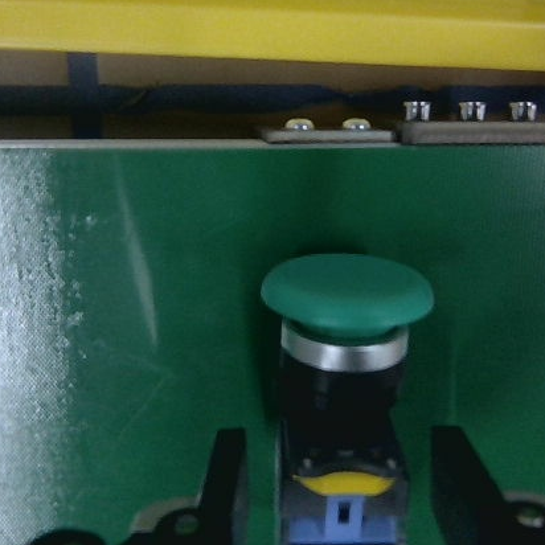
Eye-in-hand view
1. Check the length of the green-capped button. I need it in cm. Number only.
4.1
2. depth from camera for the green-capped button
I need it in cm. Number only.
14.3
